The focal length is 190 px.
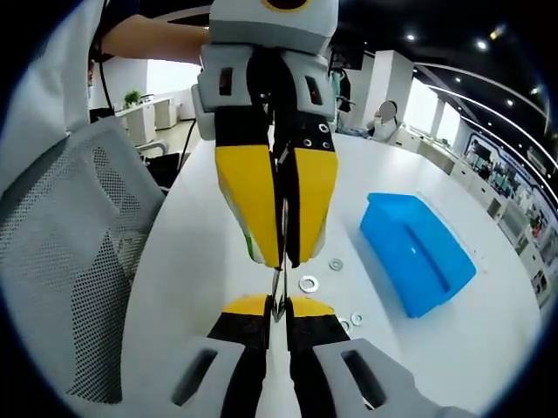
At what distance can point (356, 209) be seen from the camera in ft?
0.934

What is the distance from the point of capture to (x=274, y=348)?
0.384 ft

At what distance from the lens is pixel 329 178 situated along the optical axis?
7.4 cm

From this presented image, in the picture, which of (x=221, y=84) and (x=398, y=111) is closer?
(x=221, y=84)

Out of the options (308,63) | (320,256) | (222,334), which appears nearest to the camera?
(222,334)

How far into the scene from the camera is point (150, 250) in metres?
0.169

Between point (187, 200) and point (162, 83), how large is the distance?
14.884 ft

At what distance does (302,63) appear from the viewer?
0.087 meters

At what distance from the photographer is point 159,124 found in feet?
9.442

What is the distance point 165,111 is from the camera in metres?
2.747

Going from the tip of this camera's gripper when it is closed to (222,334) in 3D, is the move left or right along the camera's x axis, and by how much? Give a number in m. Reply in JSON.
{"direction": "left", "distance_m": 0.028}

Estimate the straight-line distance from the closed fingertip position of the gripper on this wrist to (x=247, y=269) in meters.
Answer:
0.063

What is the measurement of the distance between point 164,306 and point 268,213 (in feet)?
0.475

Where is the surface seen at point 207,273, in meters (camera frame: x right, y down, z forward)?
(-0.072, 0.060, 0.165)

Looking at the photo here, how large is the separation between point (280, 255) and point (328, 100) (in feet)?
0.274

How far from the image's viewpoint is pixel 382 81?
8.755 ft

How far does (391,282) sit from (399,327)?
59 mm

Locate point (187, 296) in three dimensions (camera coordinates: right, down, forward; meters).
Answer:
(-0.085, 0.077, 0.140)

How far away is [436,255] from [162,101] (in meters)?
4.168

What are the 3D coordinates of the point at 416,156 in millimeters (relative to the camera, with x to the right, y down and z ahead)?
(737, -303, 767)

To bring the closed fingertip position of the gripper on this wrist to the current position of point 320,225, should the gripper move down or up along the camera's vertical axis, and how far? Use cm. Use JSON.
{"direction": "up", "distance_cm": 5.7}

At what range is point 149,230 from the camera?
0.216 m

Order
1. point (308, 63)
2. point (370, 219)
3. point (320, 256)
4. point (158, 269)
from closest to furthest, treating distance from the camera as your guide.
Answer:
point (308, 63), point (158, 269), point (320, 256), point (370, 219)

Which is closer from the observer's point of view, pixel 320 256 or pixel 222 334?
pixel 222 334

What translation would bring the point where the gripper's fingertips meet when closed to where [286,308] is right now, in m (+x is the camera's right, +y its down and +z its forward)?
(-0.001, -0.004, -0.026)

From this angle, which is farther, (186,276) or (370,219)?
(370,219)

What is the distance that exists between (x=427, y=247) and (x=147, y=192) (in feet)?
1.425
